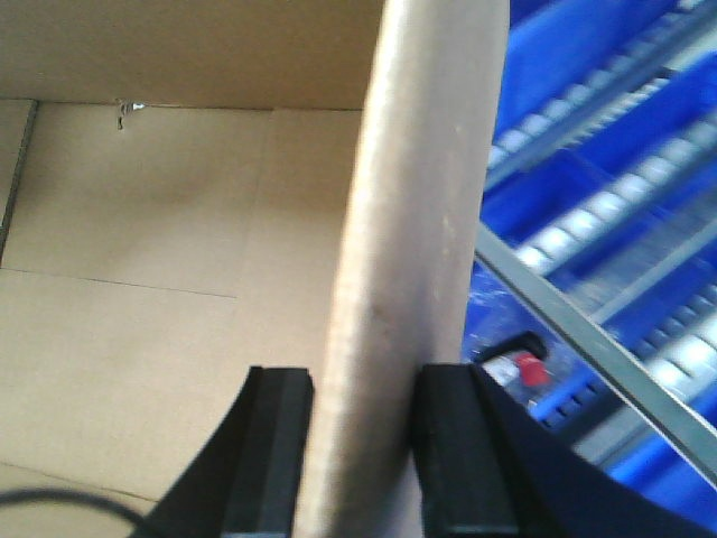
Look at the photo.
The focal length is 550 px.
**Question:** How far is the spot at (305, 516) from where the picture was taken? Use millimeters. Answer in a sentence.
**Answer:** From the lens, the spot at (305, 516) is about 88 mm away.

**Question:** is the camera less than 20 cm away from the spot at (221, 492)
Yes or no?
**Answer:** Yes.

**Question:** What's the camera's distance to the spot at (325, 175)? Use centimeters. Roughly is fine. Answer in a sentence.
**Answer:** The spot at (325, 175) sits 34 cm from the camera.

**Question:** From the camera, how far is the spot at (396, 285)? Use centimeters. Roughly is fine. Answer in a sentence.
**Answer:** Measured from the camera, the spot at (396, 285) is 9 cm away.

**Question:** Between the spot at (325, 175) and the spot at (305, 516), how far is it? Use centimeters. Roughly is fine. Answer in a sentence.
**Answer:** The 3D distance between the spot at (305, 516) and the spot at (325, 175) comes to 27 cm.

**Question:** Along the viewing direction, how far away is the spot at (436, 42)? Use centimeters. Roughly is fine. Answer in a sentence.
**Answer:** Seen from the camera, the spot at (436, 42) lies at a depth of 10 cm.

